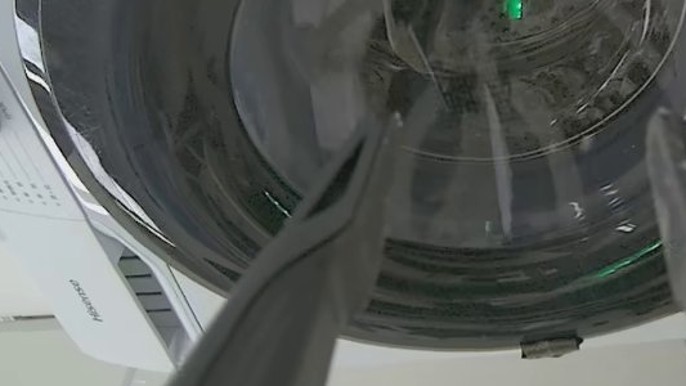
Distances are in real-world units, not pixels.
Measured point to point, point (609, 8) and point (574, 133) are 10 cm apart.
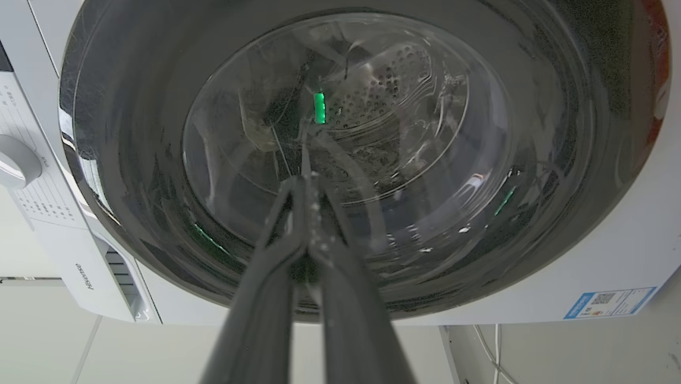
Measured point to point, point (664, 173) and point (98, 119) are 56 cm apart.
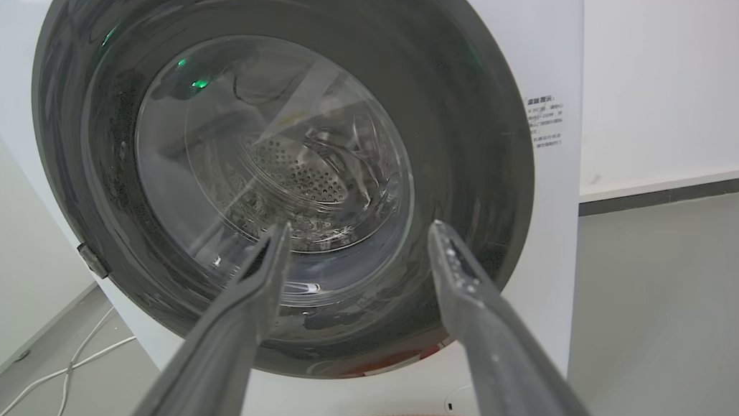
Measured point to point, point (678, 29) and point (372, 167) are 80 cm apart.
